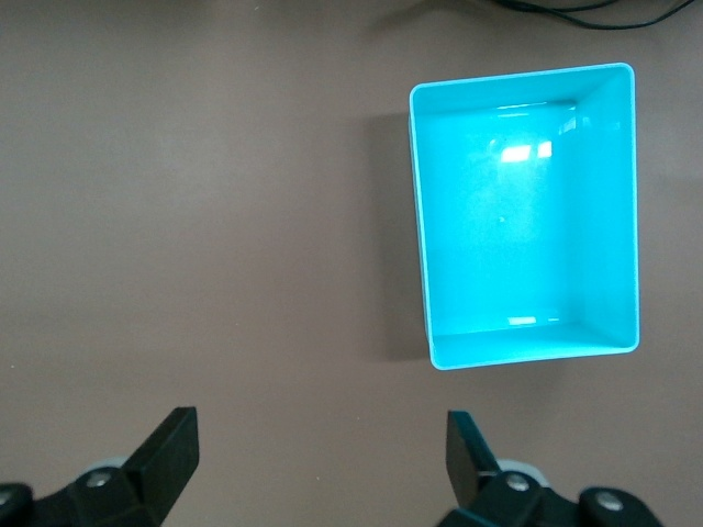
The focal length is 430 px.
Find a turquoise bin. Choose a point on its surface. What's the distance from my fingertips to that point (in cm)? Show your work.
Where the fingertips would meet: pixel (326, 419), depth: about 16.4 cm
Turquoise bin: pixel (523, 156), depth: about 56.1 cm
Forward = object depth - fingertip depth = 56.1 - 16.4 = 39.7 cm
Right of the fingertips: about 23.5 cm
Down from the fingertips: about -20.4 cm
Straight-line distance = sqrt(forward^2 + right^2 + down^2) = sqrt(39.7^2 + 23.5^2 + (-20.4)^2) = 50.4 cm
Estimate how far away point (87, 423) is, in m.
0.613
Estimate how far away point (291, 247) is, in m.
0.580
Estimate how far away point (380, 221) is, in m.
0.574
